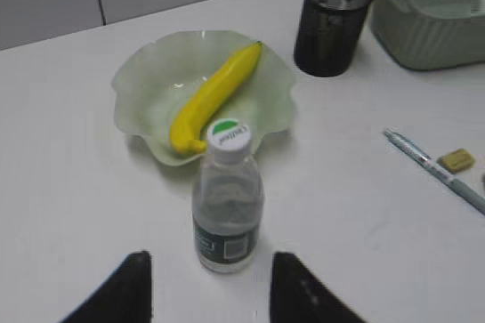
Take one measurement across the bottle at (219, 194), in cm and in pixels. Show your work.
Real size ≈ 5.5 cm
Endpoints: (192, 193), (263, 197)
Size in pixels = √((263 − 192)² + (197 − 193)²) = 71 px
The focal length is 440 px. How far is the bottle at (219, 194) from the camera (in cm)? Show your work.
Distance from the camera = focal length × real size ÷ size in pixels = 440 × 5.5 ÷ 71 = 34.1 cm
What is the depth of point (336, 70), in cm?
56.2
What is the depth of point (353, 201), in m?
0.455
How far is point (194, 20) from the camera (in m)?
0.650
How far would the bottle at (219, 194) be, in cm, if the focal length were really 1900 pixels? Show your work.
Distance from the camera = focal length × real size ÷ size in pixels = 1900 × 5.5 ÷ 71 = 147.2 cm
